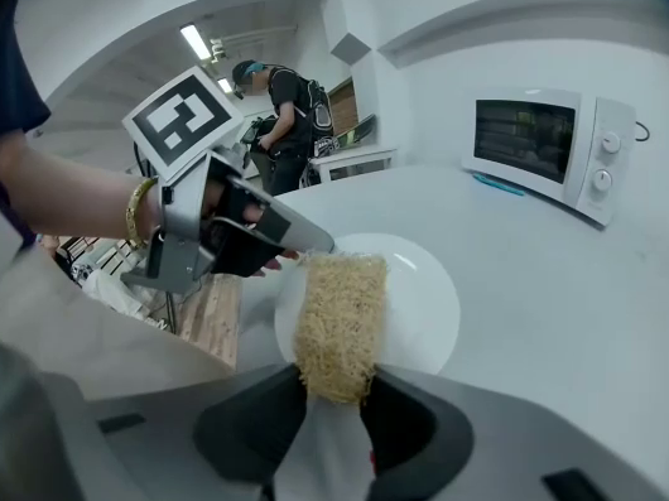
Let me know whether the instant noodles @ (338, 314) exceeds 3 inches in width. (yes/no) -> no
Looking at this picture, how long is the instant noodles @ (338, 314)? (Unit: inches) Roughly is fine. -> 3 inches
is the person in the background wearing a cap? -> yes, they are
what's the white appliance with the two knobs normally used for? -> heating food
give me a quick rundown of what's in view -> A gripper is holding a rectangular block of dried noodles over a round plate on a white table, with a second hand-held gripper carrying a black and white marker beside it. A white appliance sits on the right of the table. In the background a person in a cap and dark clothes is standing with a backpack on.
